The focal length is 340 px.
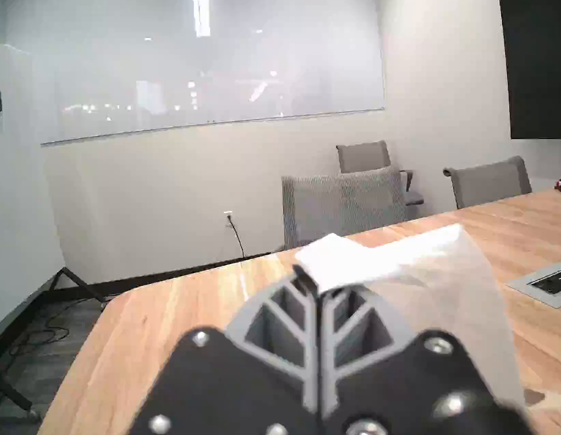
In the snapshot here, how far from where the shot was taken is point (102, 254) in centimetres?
260.7

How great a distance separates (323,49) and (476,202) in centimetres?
197.3

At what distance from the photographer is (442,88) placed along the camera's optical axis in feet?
6.592

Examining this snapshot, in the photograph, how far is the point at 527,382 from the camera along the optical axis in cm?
35.1

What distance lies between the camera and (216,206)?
8.819 feet

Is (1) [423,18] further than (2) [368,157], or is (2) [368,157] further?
(2) [368,157]

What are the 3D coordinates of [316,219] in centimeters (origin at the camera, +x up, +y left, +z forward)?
(-1.2, -12.8, 122.6)

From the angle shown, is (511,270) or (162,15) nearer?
(511,270)

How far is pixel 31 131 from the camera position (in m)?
2.089

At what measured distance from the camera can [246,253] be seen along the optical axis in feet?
9.193

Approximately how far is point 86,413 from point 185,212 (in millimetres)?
2300

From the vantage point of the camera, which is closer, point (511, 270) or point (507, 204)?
point (511, 270)

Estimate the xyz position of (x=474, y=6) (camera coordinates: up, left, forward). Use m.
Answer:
(1.182, -1.082, 1.573)

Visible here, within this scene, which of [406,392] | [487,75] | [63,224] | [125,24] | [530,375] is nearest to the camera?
[406,392]

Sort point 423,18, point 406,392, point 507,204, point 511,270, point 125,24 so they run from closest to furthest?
point 406,392 < point 511,270 < point 507,204 < point 423,18 < point 125,24

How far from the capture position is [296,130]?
8.779ft

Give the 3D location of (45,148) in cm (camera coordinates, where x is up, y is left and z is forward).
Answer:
(48.4, 176.2, 238.0)

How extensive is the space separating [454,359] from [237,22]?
9.376ft

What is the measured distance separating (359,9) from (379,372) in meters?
3.142

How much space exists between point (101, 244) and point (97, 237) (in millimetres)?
62

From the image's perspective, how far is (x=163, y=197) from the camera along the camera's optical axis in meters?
2.603

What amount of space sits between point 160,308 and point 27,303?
2.287 m

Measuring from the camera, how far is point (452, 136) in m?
2.012
